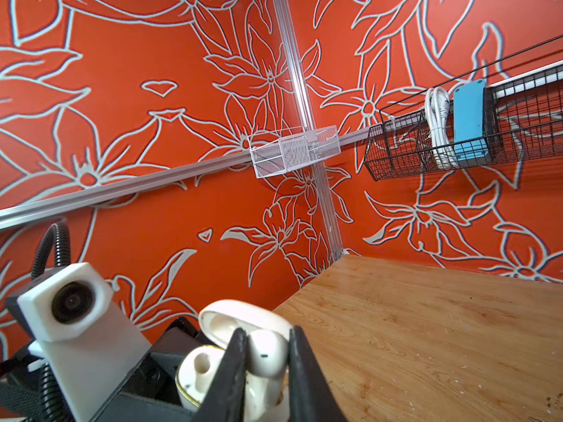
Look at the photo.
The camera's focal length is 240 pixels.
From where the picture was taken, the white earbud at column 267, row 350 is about 8.6 centimetres away.
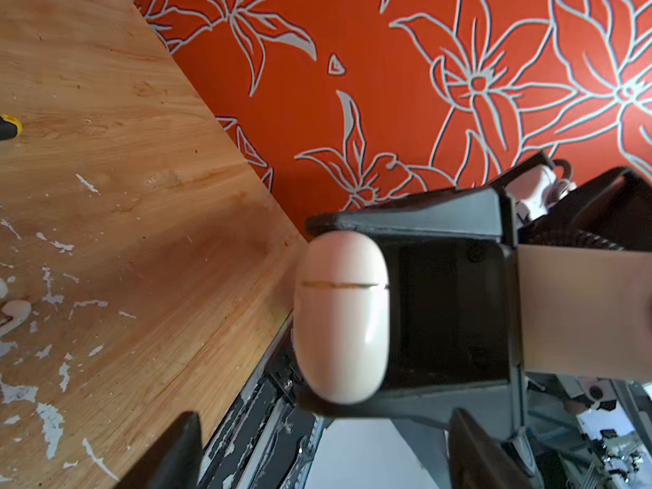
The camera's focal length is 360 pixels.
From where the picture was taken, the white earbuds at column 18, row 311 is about 29.0 centimetres away.
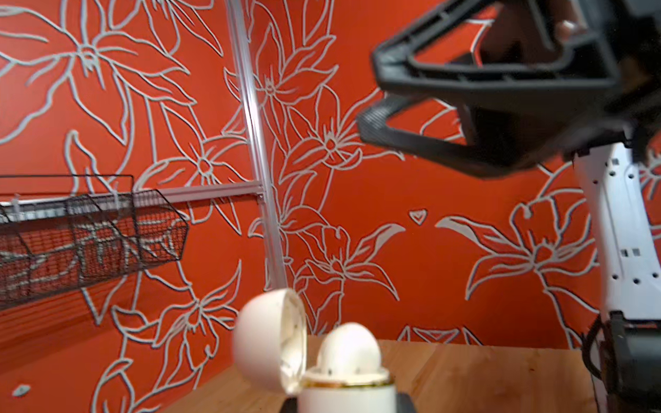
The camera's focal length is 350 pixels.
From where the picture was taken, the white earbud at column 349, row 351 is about 7.7 centimetres away.
